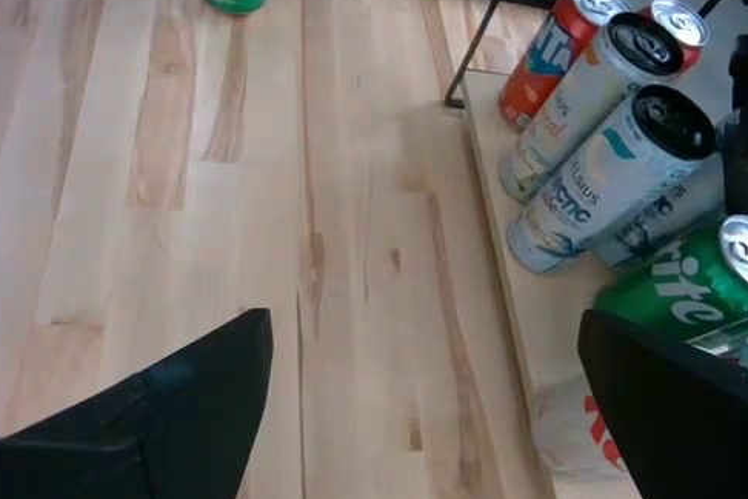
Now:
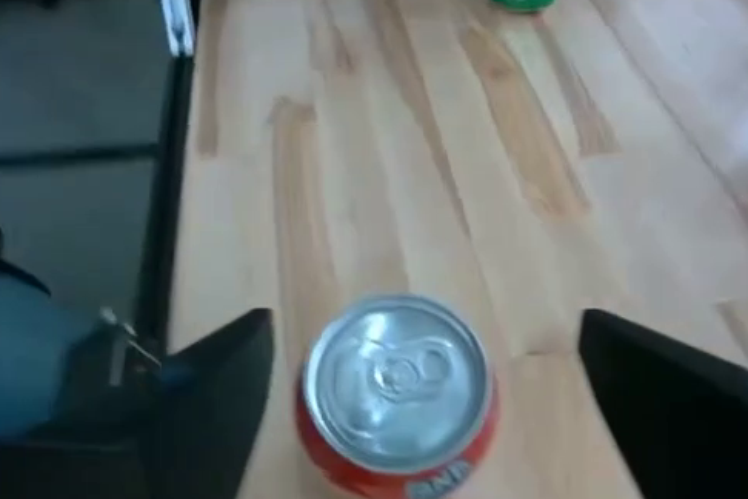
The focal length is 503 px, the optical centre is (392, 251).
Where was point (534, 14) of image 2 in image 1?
[237, 17]
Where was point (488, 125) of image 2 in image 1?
[131, 115]
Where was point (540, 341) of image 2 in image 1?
[70, 314]
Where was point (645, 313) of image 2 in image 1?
[176, 305]
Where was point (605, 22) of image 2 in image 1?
[301, 39]
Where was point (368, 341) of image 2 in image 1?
out of view
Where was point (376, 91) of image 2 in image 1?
[37, 58]
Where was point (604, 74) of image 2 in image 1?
[268, 89]
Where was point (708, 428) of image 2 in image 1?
on the gripper
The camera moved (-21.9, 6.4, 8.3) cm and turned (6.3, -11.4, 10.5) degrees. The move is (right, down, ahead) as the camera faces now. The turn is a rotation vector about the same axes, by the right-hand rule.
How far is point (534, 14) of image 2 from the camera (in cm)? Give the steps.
Same point in image 1: (237, 17)
Lens distortion: small
With the camera's turn undone = (237, 17) rotated by (-6.3, 11.4, -10.5) degrees = (314, 110)
Disparity in x = 314 - 534 = -220 px
Pixels from centre = 314 - 392 = -78 px
Depth = (focal length * move right - pixels from centre * move ahead) / disparity = (503 * (-21.9) - (-78) * 8.3) / (-220) = (-11015.7 - (-647.4)) / (-220) = -10368.3 / (-220) = 47.1 cm
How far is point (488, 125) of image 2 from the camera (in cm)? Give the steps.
Same point in image 1: (131, 115)
Lens distortion: small
With the camera's turn undone = (131, 115) rotated by (-6.3, 11.4, -10.5) degrees = (237, 217)
Disparity in x = 237 - 488 = -251 px
Pixels from centre = 237 - 392 = -155 px
Depth = (focal length * move right - pixels from centre * move ahead) / disparity = (503 * (-21.9) - (-155) * 8.3) / (-251) = (-11015.7 - (-1286.5)) / (-251) = -9729.2 / (-251) = 38.8 cm
